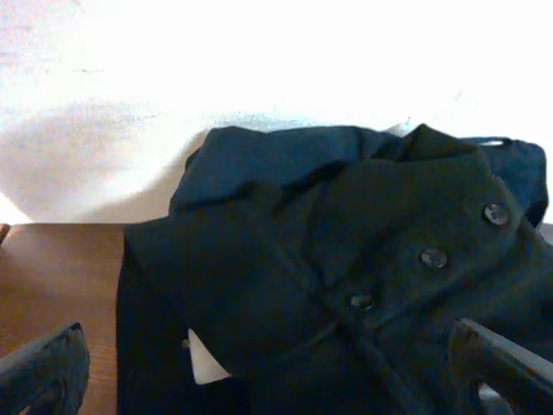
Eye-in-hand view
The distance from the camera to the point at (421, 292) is 20.3 cm.
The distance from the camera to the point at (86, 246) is 37.4 cm.
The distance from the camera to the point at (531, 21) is 18.9 cm.
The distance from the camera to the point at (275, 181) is 23.8 cm.
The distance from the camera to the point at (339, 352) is 19.8 cm.
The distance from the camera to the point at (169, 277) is 20.9 cm.
